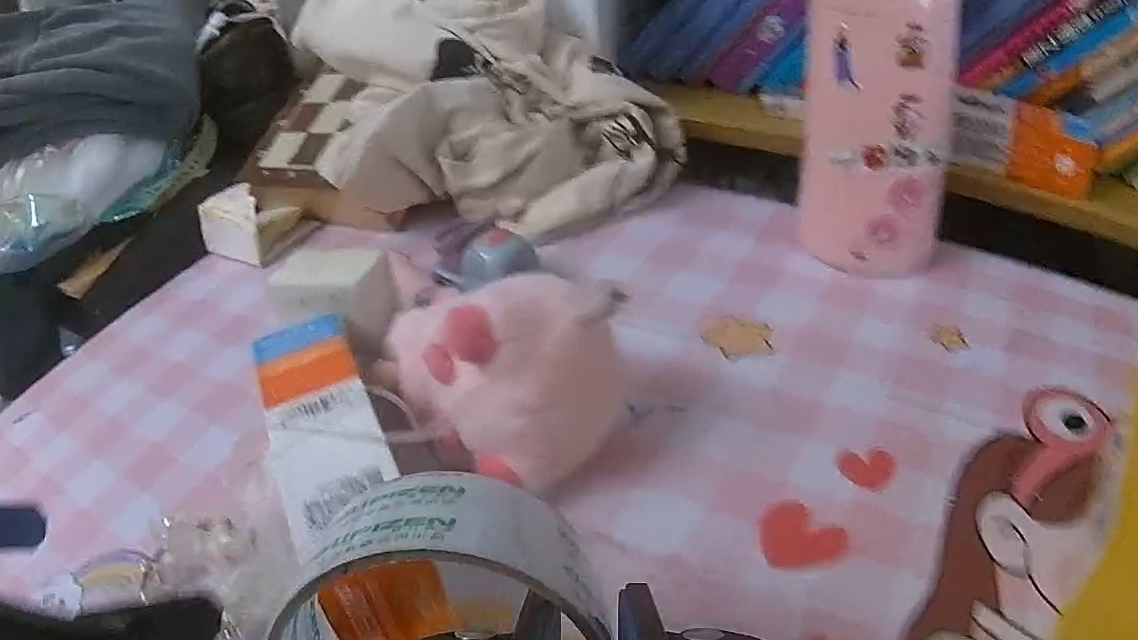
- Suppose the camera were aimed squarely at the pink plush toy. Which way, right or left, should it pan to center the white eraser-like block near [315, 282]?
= left
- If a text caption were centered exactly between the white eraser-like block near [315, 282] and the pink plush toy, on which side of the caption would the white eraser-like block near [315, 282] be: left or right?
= left
